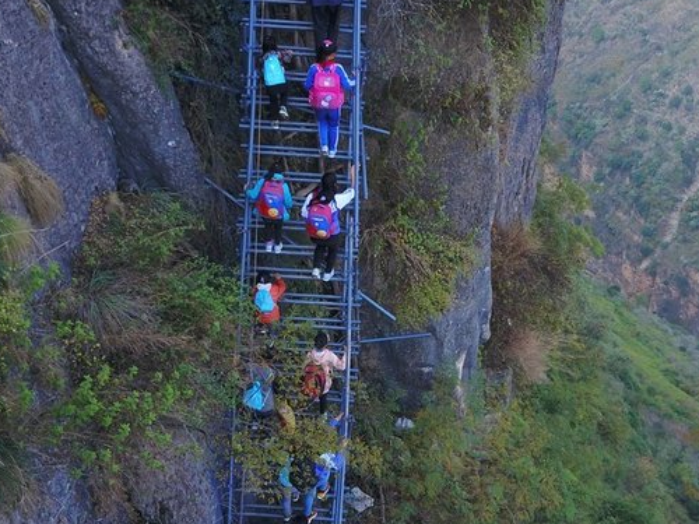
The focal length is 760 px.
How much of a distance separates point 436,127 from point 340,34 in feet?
4.74

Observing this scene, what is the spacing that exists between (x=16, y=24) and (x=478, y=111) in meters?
4.64

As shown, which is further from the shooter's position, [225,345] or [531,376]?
[531,376]

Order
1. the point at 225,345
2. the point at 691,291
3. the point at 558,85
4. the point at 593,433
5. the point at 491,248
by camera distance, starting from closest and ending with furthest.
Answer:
the point at 225,345
the point at 491,248
the point at 593,433
the point at 691,291
the point at 558,85

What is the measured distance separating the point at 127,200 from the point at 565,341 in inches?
300

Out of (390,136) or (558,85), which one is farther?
(558,85)

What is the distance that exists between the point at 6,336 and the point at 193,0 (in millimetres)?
3716

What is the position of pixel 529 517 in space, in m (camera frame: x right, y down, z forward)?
(2.21, 3.15, 9.15)

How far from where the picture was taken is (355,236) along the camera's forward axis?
24.2 ft

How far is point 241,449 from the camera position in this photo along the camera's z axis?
640 centimetres

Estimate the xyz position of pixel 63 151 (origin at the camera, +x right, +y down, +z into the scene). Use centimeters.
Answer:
(-222, -86, 601)

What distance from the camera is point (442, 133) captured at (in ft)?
26.7

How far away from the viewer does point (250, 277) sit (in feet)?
23.2

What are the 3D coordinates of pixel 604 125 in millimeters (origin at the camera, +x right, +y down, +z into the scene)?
(16218, -8682, 47729)

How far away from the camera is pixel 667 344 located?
32.3 metres

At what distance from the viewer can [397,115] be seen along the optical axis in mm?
7938

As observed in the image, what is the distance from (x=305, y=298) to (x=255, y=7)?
270 centimetres

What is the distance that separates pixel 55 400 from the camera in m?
4.99

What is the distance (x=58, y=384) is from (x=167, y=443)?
0.81 m

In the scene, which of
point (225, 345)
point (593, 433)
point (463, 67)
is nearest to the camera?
point (225, 345)

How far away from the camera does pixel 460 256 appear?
832 cm

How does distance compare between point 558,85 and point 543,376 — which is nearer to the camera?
point 543,376

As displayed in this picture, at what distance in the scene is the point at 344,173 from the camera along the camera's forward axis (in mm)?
7560
